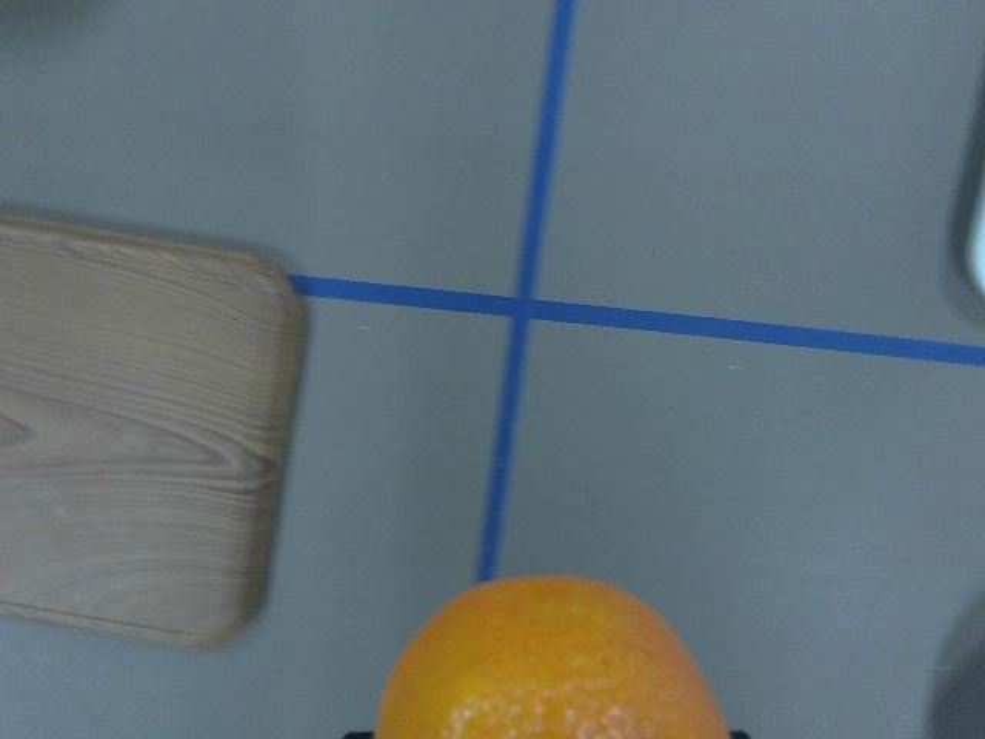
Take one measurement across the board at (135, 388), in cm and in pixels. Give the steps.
Actual size ≈ 20.6 cm
Edges: (99, 631), (157, 240)
Size in the image = √((157 − 99)² + (631 − 240)²) = 395 px
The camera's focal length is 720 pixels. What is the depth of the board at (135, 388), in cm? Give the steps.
Distance from the camera = focal length × actual size / size in the image = 720 × 20.6 / 395 = 37.5 cm
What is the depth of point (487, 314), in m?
0.360
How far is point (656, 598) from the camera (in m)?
0.385
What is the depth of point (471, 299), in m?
0.359
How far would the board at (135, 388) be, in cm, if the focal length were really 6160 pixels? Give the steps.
Distance from the camera = focal length × actual size / size in the image = 6160 × 20.6 / 395 = 321.3 cm
